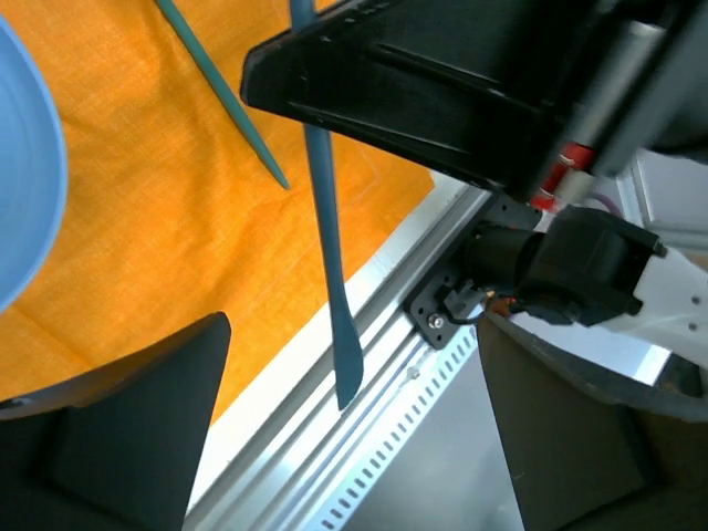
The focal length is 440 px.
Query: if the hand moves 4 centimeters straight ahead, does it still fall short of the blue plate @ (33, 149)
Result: yes
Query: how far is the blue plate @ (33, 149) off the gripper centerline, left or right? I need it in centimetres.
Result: left by 15.7 centimeters
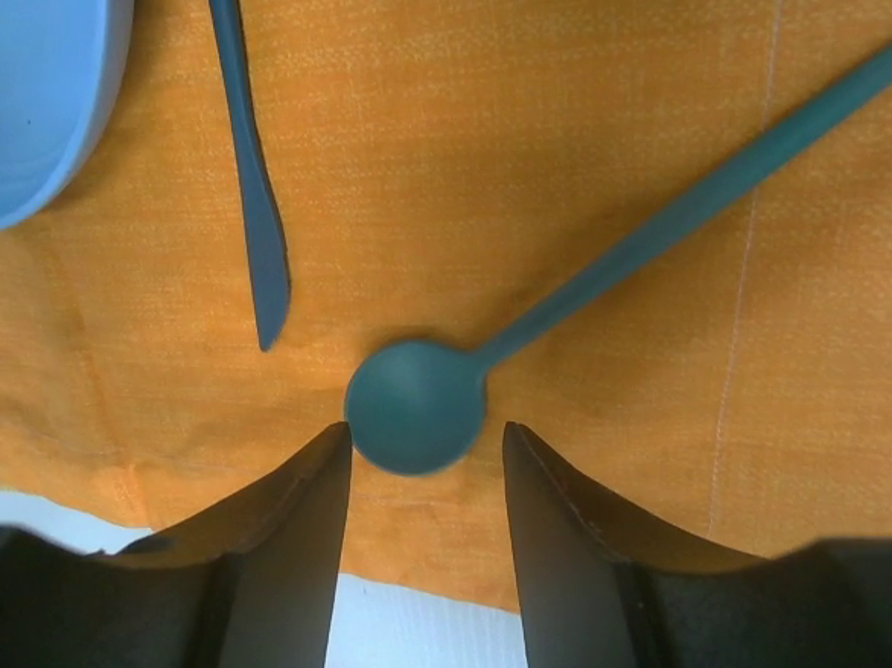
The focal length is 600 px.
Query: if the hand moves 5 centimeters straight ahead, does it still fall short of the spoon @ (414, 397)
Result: no
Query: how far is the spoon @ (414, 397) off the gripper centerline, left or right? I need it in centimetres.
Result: left by 0.3 centimeters
